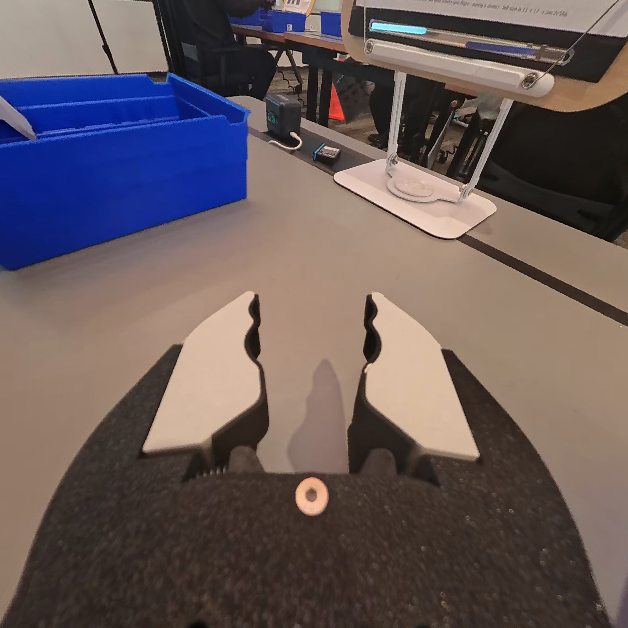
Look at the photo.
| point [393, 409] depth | 0.070 m |
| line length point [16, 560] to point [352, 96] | 3.142 m |
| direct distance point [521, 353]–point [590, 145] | 0.928 m |
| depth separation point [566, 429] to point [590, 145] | 0.546 m |
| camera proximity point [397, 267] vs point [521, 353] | point [521, 353] |
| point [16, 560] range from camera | 0.131 m |
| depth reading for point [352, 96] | 2.409 m |
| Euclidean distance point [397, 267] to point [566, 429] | 0.197 m |
